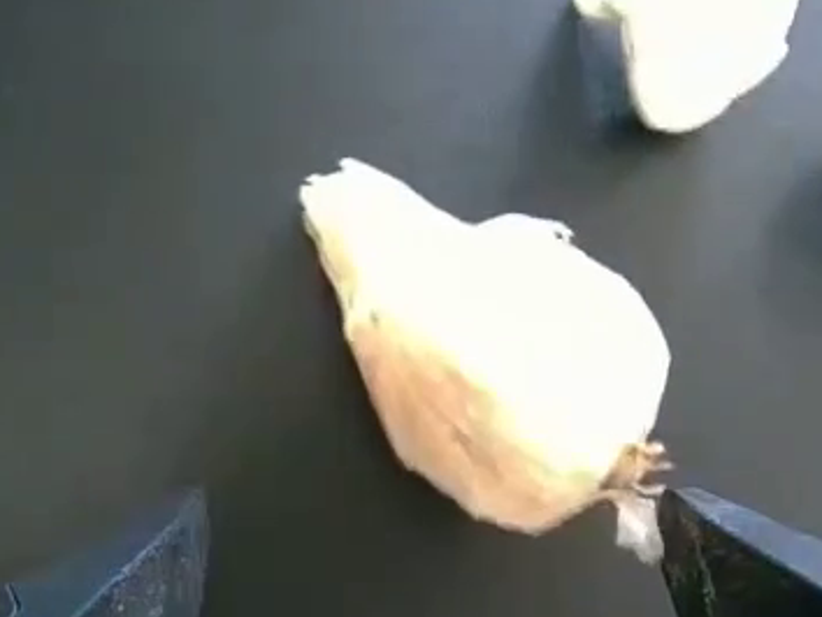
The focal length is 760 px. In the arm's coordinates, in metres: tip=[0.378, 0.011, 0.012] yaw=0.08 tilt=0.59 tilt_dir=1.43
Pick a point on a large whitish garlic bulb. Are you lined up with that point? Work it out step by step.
Large whitish garlic bulb: at (502, 358)
Spot straight below the gripper: (454, 535)
Error right in the image ≈ 0.001 m
Error up in the image ≈ 0.020 m
Image right, in the arm's axes = (cos(yaw), sin(yaw)) = (cos(0.08), sin(0.08)) = (0.997, 0.080)
Image up, in the arm's axes = (-sin(yaw), cos(yaw)) = (-0.080, 0.997)
Move = error right × image right + error up × image up = 0.001 × (0.997, 0.080) + 0.020 × (-0.080, 0.997) = (-0.001, 0.020) m
Goal = tip + move = (0.378, 0.011) + (-0.001, 0.020) = (0.377, 0.031) m
Distance to move = √((-0.001)² + 0.020²) = 0.02002 m
Lined up (within 0.02 m)? 0.02002 ≥ 0.02, so no
